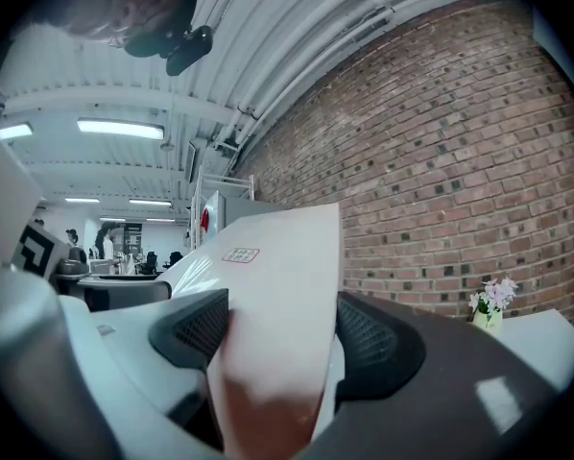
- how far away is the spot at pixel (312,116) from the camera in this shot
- 99.6 centimeters.
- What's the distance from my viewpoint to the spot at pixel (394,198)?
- 60.8 centimeters.
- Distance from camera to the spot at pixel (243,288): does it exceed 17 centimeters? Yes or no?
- No.
